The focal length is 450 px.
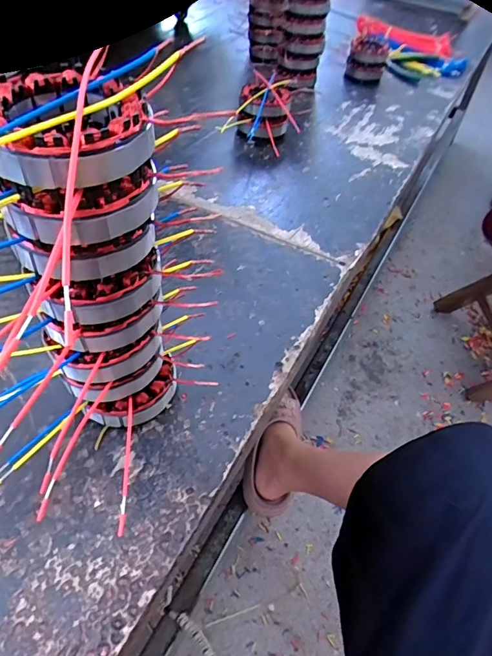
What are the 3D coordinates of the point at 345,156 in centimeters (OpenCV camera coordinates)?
(16.9, -29.0, 76.8)

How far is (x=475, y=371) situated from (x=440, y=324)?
15.9cm

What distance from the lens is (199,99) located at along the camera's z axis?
89.6 cm

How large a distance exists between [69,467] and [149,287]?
17.2 centimetres

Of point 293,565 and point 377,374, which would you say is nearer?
point 293,565

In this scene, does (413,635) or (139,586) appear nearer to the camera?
(139,586)

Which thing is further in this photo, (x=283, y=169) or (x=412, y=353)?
(x=412, y=353)

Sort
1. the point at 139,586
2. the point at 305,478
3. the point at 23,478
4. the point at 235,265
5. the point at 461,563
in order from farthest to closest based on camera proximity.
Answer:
the point at 305,478
the point at 235,265
the point at 461,563
the point at 23,478
the point at 139,586

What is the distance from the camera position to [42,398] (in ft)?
1.32

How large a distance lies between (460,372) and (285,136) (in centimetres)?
73.0

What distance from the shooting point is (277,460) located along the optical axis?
0.71 m

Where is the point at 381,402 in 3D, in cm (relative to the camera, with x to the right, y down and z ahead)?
(32.0, 17.6, 107.2)

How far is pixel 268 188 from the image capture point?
66.8 cm

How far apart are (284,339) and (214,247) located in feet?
0.55

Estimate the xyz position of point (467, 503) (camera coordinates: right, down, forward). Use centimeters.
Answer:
(21.8, 17.3, 44.7)

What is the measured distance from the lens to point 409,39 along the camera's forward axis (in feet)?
3.69

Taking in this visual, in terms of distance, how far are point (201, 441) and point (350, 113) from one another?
759 millimetres

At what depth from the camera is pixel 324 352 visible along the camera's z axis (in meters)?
0.98

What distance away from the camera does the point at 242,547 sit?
2.757 feet

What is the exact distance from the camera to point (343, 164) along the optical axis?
743mm

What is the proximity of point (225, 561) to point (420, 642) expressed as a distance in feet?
1.55

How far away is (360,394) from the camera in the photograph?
3.578ft

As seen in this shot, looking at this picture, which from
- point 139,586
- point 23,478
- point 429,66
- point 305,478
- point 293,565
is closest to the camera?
point 139,586
